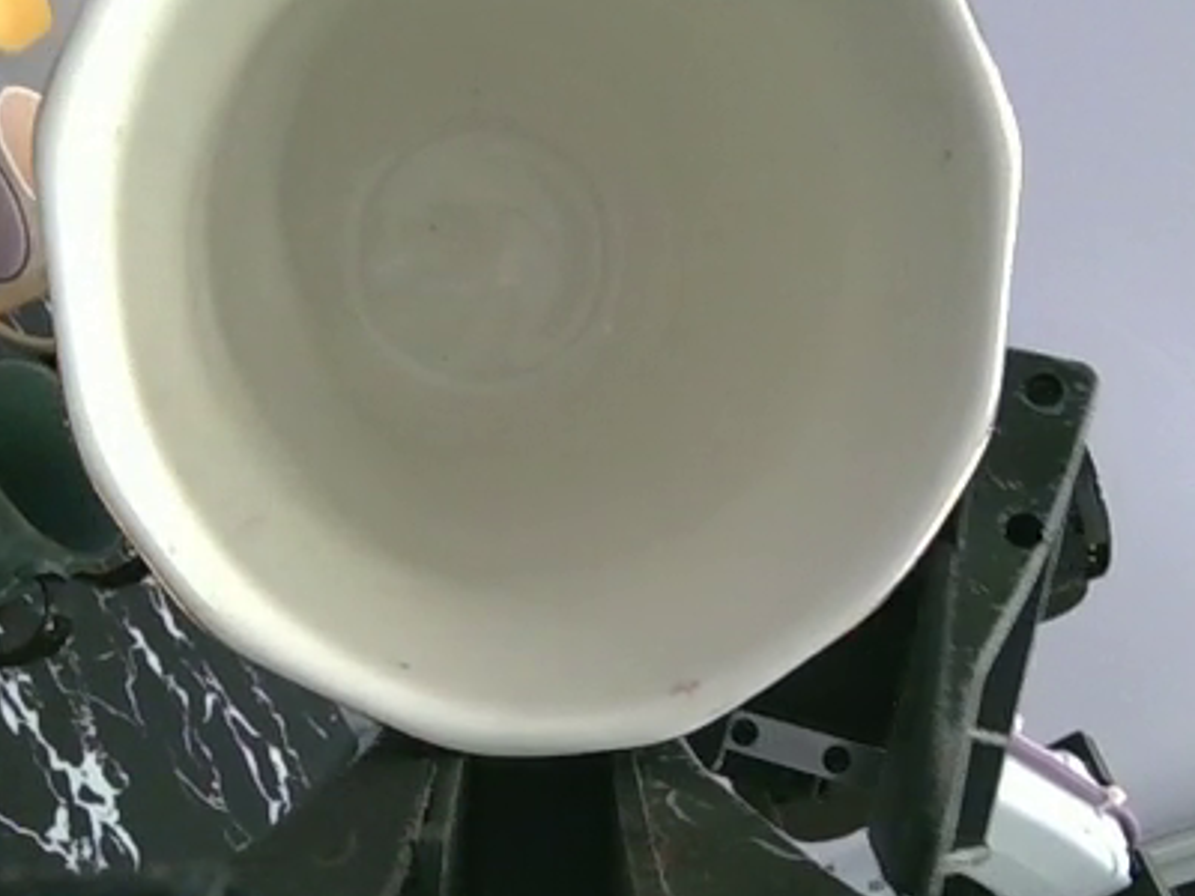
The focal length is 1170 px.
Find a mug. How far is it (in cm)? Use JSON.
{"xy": [530, 252], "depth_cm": 13.2}
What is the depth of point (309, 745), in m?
0.737
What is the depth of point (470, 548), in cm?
12.3
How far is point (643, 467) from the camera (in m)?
0.126
